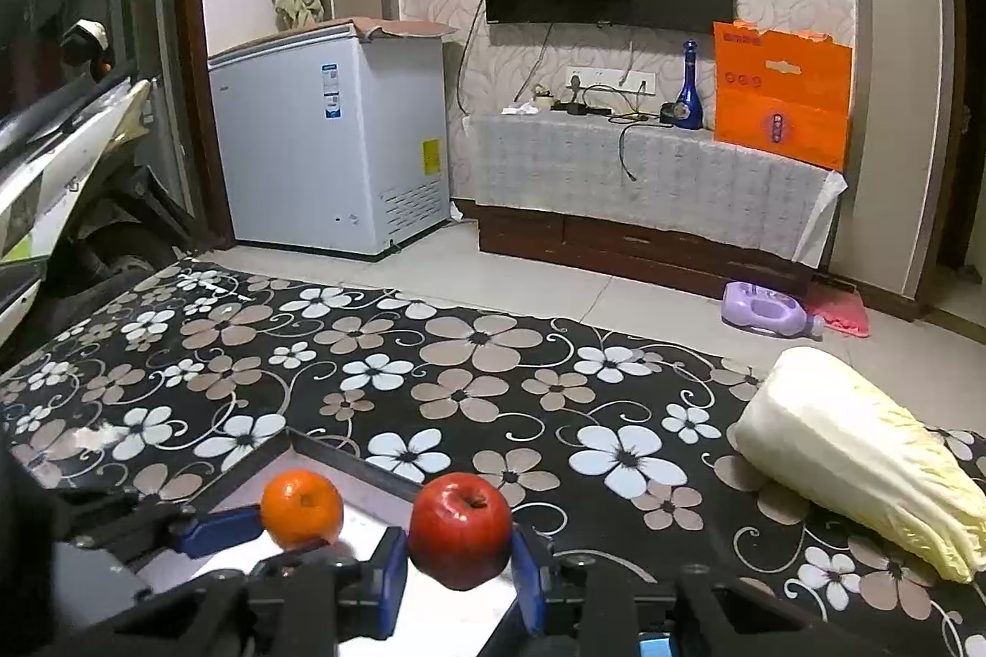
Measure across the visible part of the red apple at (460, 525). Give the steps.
Actual span ≈ 3.1 cm
Endpoints: (460, 473), (460, 589)
Span in the image = 589 - 473 = 116 px
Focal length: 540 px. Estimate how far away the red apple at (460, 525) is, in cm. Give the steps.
Distance from the camera = focal length · actual span / span in the image = 540 · 3.1 / 116 = 14.4 cm
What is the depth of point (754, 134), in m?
1.22
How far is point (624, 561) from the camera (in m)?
0.27
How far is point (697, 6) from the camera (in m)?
1.30
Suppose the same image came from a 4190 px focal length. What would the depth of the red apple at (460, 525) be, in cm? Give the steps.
Distance from the camera = focal length · actual span / span in the image = 4190 · 3.1 / 116 = 112.0 cm
